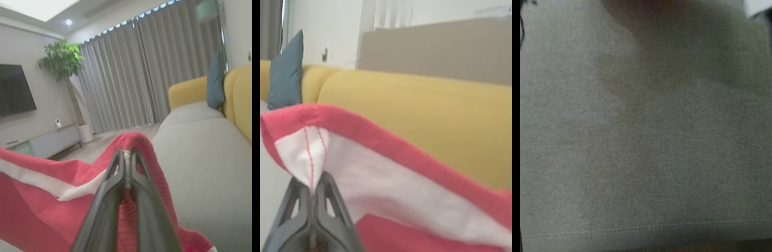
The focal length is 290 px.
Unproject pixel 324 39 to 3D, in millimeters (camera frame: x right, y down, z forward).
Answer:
(-468, -664, 2249)

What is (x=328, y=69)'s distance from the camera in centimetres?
164.3

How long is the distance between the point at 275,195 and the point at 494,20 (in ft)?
2.862

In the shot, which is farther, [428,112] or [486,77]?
[486,77]

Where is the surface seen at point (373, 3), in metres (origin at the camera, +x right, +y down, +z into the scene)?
(-0.082, -0.706, 1.786)

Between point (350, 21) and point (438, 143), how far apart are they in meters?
1.355

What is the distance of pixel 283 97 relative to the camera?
1687 millimetres

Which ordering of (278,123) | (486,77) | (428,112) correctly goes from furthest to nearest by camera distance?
(486,77) > (428,112) > (278,123)

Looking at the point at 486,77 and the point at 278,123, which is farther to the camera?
the point at 486,77

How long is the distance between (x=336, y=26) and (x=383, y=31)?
0.617 meters

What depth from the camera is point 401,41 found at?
1458 millimetres

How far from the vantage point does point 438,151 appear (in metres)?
0.768

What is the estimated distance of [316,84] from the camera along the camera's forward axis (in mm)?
1562

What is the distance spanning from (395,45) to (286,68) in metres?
0.655

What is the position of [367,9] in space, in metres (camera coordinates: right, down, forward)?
(-0.115, -0.675, 1.775)

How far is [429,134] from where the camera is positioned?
0.804 meters

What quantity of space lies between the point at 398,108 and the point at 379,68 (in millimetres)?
742

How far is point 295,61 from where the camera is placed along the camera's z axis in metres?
1.676

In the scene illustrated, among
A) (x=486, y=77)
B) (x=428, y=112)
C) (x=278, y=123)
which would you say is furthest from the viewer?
(x=486, y=77)

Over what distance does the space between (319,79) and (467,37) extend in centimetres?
76.5

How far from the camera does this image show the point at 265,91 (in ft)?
8.087

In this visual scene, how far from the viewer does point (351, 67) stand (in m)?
1.853
